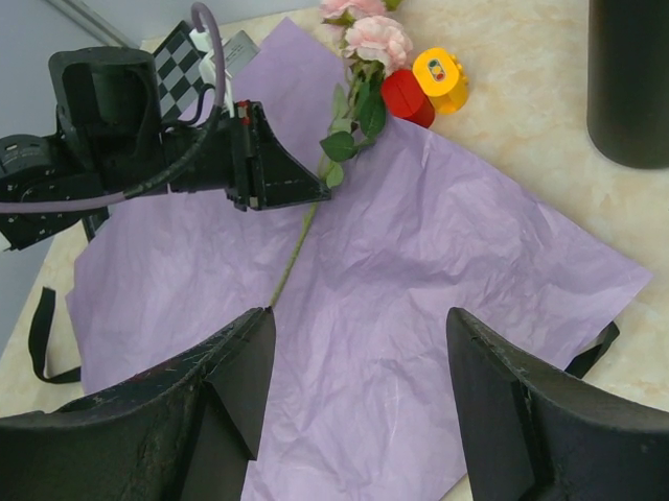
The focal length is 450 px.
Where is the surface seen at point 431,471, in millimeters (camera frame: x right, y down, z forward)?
(74, 170, 339)

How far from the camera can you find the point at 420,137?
1.390 feet

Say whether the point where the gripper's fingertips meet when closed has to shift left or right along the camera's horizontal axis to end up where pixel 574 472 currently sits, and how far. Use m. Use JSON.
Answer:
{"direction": "right", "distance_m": 0.024}

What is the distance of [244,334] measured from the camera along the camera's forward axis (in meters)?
0.116

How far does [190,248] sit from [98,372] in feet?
0.658

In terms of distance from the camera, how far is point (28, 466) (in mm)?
48

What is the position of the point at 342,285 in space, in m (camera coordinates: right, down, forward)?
(0.008, 0.034, 0.437)

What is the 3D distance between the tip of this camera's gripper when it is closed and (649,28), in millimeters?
229

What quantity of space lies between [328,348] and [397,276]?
0.097 metres

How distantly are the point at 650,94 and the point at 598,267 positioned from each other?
11.9cm

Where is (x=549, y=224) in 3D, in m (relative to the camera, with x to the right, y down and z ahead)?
(0.165, -0.020, 0.335)

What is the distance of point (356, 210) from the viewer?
46.3 centimetres

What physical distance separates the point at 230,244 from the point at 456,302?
0.956ft

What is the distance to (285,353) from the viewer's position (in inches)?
18.12

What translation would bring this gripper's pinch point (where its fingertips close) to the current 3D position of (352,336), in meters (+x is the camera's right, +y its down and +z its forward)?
(0.010, 0.057, 0.264)

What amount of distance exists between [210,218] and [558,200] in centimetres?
39.6

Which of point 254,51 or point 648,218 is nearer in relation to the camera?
point 648,218

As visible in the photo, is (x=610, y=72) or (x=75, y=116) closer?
(x=610, y=72)

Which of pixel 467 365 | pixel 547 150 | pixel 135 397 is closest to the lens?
pixel 135 397

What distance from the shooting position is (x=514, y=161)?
39.9cm

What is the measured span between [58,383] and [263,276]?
36.8cm

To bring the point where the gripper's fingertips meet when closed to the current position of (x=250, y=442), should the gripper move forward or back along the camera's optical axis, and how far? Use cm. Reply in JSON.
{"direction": "back", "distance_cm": 3.0}

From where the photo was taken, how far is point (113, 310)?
607 mm

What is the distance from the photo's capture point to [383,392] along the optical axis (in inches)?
14.93

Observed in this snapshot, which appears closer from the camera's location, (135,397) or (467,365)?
(135,397)

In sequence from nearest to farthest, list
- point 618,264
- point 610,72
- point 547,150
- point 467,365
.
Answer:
point 467,365
point 610,72
point 618,264
point 547,150

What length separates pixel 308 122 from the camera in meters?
0.552
